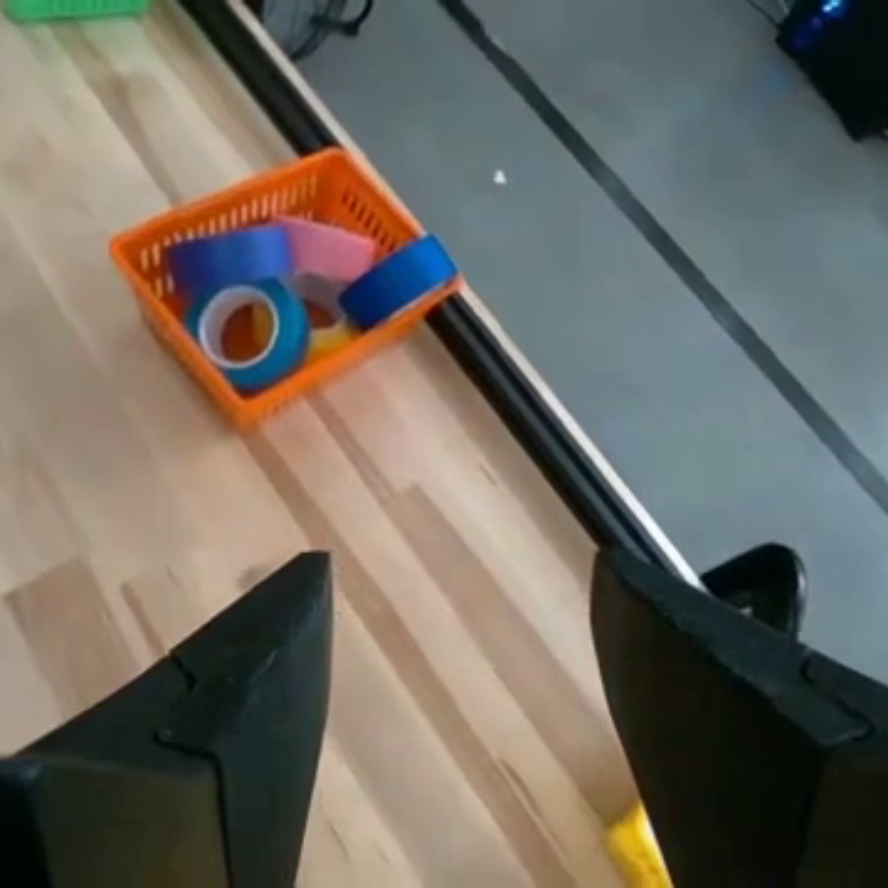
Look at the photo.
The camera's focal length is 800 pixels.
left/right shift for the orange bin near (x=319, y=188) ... Left: 6 cm
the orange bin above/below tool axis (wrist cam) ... Up: 3 cm
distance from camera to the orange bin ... 46 cm
